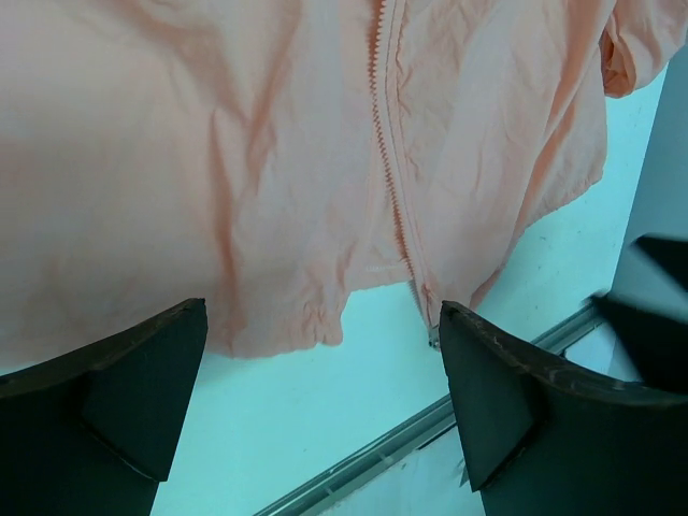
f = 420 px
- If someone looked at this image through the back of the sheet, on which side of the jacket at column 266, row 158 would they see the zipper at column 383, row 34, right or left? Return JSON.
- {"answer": "left"}
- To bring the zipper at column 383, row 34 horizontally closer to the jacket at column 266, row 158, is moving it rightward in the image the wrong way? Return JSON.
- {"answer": "yes"}
